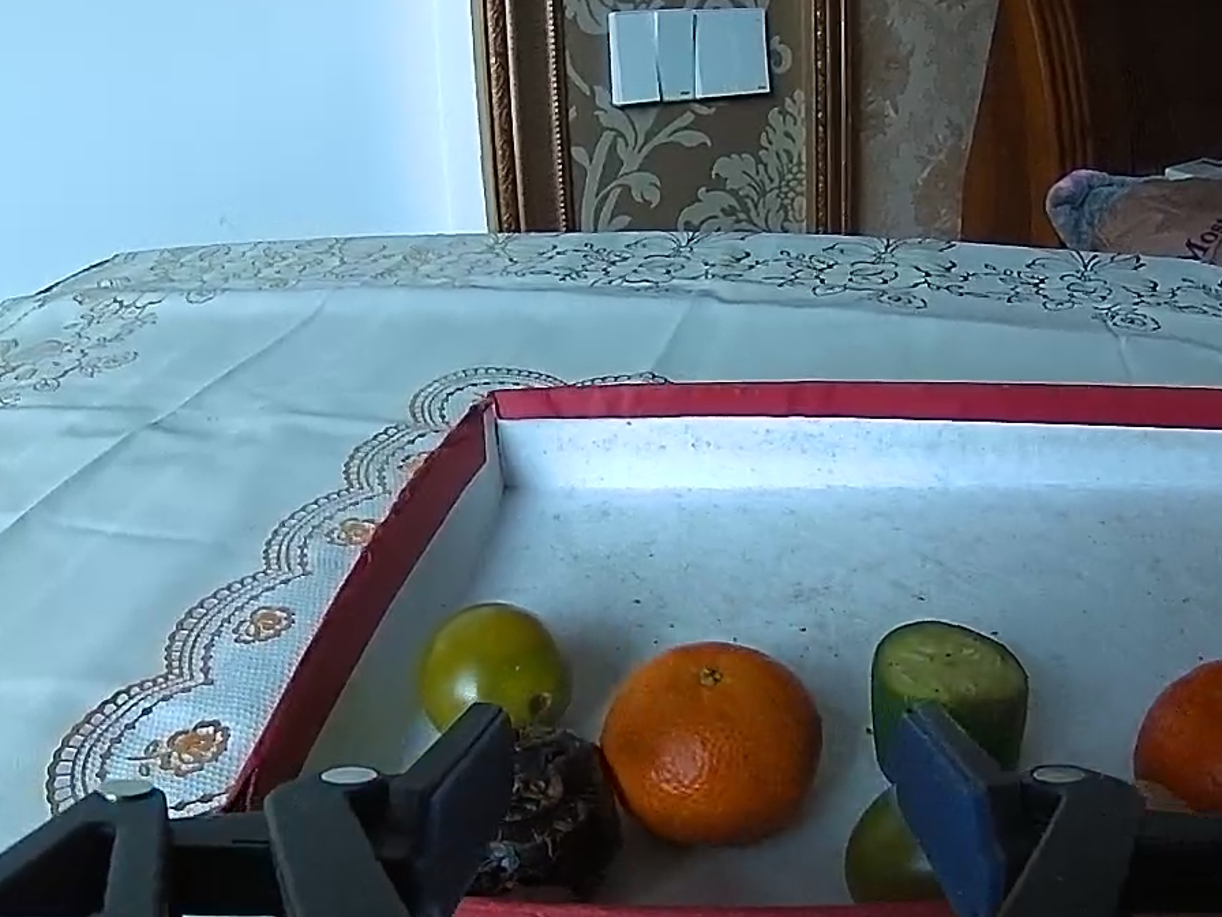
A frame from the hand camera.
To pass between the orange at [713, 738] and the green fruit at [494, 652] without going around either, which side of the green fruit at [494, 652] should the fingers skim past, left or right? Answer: Right
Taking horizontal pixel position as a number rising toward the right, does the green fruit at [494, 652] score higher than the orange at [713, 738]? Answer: No
